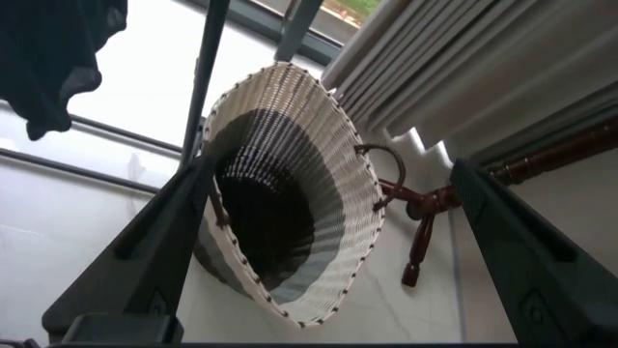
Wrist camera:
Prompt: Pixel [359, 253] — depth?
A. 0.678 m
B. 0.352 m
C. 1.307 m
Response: A.

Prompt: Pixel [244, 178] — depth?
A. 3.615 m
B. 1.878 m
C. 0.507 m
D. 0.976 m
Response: D.

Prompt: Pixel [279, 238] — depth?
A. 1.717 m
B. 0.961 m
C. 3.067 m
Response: B.

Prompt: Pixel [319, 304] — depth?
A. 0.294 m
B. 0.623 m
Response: B.

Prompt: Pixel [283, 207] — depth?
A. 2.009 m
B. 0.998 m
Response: B.

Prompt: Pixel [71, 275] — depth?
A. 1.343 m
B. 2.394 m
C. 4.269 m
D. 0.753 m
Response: D.

